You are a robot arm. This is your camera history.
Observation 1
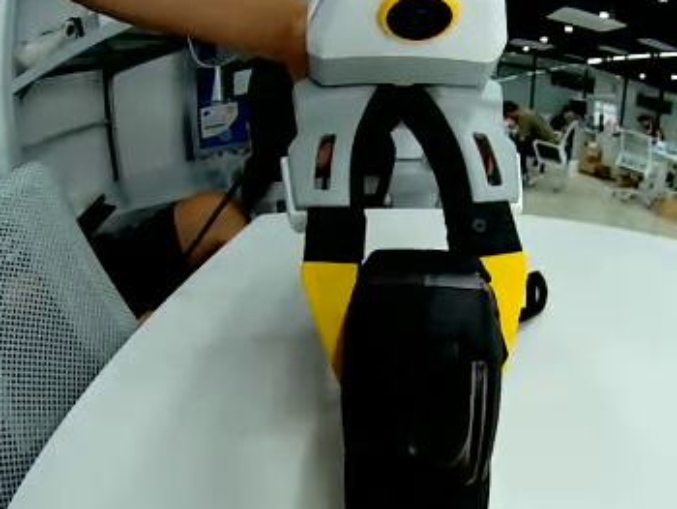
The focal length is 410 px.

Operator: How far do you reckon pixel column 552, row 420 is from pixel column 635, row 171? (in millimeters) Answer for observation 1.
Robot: 4739
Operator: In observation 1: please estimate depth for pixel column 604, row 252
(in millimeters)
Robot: 372
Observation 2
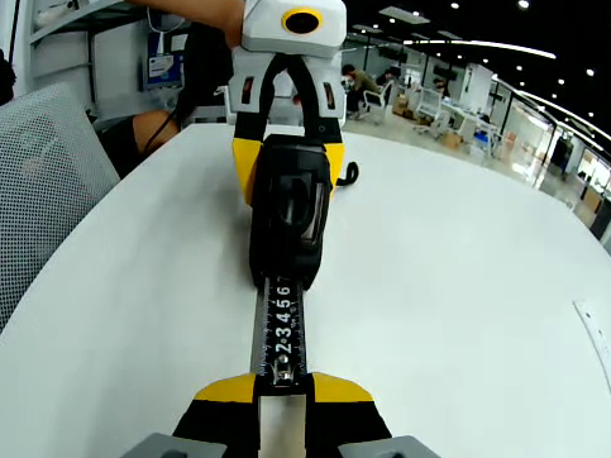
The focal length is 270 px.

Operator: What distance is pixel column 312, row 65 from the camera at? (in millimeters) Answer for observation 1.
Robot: 159
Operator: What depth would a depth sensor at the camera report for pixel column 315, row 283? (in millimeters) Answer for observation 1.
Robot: 152
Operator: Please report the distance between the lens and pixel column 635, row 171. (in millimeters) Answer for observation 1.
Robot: 3608
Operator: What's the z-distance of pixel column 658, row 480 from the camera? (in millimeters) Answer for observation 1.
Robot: 117
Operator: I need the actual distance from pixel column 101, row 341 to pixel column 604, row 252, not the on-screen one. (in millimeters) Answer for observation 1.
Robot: 474
